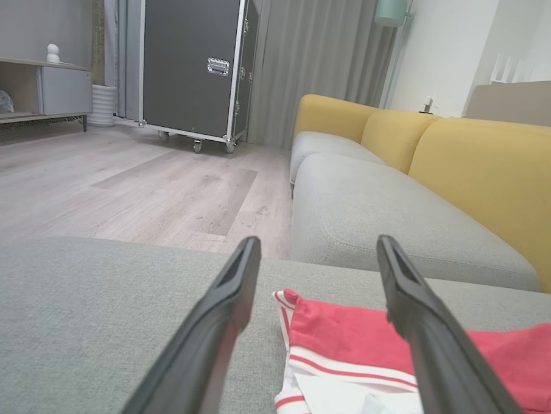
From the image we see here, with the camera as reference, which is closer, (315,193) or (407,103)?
(315,193)

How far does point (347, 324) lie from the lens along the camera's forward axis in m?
0.25

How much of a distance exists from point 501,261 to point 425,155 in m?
0.94

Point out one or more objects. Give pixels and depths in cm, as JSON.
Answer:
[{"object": "garment", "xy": [347, 342], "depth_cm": 23.2}]

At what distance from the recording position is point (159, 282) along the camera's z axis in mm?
331

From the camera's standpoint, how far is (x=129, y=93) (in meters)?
3.42

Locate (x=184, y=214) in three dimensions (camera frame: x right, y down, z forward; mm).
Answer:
(-407, 37, 1408)

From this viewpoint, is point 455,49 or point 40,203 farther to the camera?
point 455,49

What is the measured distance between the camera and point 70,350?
23.4cm

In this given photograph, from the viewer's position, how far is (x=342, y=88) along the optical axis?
134.76 inches

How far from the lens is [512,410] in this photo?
0.148 ft

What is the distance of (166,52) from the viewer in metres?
2.37

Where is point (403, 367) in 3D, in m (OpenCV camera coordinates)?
(0.098, 0.124, 0.211)

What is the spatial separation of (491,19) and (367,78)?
1917 mm

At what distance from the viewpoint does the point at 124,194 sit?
1519 millimetres

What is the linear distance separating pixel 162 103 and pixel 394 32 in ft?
8.45

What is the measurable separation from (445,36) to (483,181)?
1.66 m
